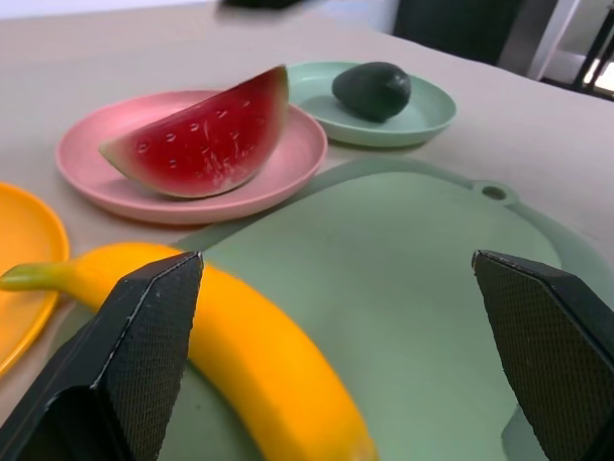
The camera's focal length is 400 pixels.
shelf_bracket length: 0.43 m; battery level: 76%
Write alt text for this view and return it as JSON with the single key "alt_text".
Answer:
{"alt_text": "Robot gripper over a green cutting board with a banana, with fruit on colourful plates nearby"}
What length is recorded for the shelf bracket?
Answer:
0.43 m
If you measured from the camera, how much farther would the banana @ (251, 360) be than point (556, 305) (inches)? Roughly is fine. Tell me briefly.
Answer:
The distance from the camera to the banana @ (251, 360) exceeds that to point (556, 305) by 3 in.
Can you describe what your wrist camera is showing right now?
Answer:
A pale table holds several colourful plates and a green cutting board with a banana lying across it. A wedge of watermelon sits on a pink plate, and a dark green, avocado-like item sits on a light green plate behind it. Two dark gripper fingers reach in from the left and right edges.
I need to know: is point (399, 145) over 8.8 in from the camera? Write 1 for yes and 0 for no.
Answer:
1
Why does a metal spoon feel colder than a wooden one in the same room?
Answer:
Metal conducts heat away from your skin faster than wood does, so it feels colder even at the same temperature.
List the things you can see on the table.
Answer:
banana, watermelon wedge, dark green avocado-like item, plates, green cutting board
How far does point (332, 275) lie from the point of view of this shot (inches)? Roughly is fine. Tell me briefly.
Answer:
Relative to the camera, point (332, 275) sits at a depth of 9 in.
